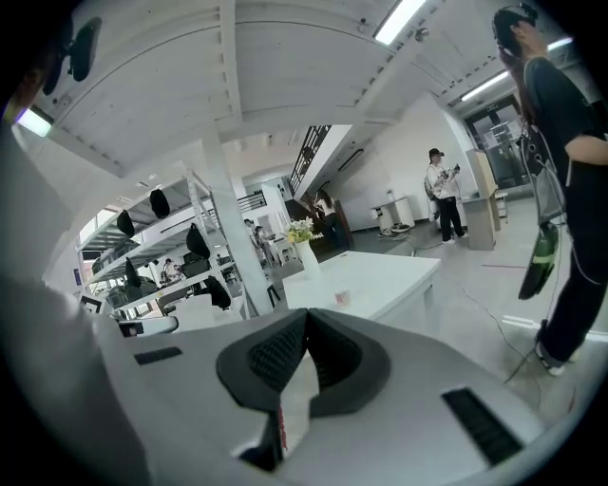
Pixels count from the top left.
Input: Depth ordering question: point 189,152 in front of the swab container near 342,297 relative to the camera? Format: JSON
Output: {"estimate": false}
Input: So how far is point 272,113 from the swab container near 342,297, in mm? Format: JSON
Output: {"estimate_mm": 2417}
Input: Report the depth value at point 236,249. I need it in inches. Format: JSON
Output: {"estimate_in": 55.6}
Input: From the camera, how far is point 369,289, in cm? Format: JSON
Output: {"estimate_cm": 50.3}
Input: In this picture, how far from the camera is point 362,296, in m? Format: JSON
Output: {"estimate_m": 0.474}
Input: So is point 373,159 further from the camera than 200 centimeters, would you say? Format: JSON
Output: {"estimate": true}
